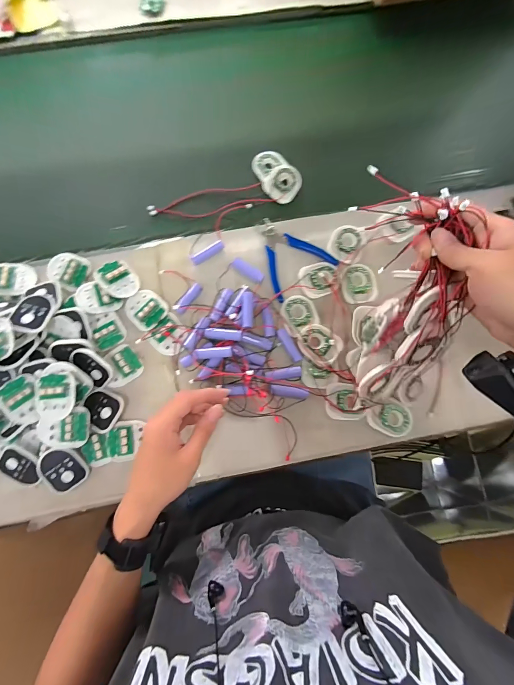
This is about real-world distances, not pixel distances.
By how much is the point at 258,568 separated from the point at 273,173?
530 millimetres

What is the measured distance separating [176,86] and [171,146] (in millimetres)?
110

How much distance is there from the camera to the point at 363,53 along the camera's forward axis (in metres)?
0.635

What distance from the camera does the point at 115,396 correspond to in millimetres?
428

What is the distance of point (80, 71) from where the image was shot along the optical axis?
1.997 ft

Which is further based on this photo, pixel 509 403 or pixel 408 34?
pixel 408 34

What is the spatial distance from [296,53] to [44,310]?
25.50 inches

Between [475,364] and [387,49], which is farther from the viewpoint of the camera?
[387,49]

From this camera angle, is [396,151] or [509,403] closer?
[509,403]

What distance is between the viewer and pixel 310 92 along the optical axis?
0.687 m

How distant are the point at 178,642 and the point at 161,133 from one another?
85.3 cm

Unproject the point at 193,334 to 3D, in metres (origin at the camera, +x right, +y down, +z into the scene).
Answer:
(-0.086, -0.010, 0.438)

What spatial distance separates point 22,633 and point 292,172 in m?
0.804

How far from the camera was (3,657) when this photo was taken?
0.428 metres

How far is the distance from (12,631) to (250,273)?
0.619m

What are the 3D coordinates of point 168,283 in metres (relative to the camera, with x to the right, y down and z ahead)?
(-0.129, -0.083, 0.469)

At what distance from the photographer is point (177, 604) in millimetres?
310

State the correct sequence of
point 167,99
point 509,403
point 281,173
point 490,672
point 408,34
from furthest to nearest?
point 167,99, point 408,34, point 281,173, point 509,403, point 490,672

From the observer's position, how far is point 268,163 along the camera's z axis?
543mm

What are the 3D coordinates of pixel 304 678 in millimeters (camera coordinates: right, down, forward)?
(31, 226, 222)

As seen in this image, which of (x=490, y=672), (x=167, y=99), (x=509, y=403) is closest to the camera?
(x=490, y=672)

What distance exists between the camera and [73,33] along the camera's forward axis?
56.6cm

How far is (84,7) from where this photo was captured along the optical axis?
22.03 inches
